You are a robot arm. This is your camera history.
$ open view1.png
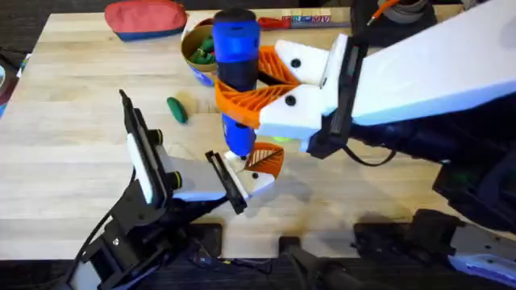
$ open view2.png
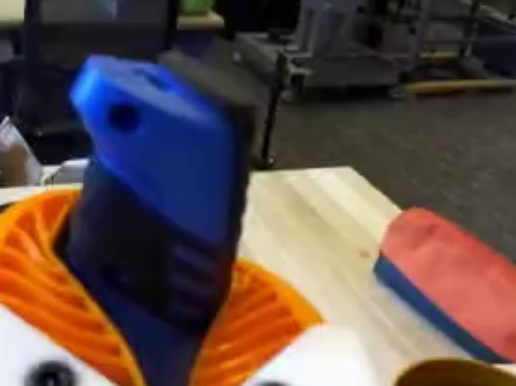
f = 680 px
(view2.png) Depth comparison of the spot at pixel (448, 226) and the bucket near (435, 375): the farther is the spot at pixel (448, 226).
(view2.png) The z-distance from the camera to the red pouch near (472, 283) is 0.7 m.
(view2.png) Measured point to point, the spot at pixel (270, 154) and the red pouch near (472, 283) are 2.7 m apart.
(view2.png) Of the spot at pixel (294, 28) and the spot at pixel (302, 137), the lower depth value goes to the spot at pixel (302, 137).
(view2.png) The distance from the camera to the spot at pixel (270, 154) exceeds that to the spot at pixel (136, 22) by 1.6 m.
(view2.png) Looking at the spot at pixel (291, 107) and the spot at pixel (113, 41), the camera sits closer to the spot at pixel (113, 41).
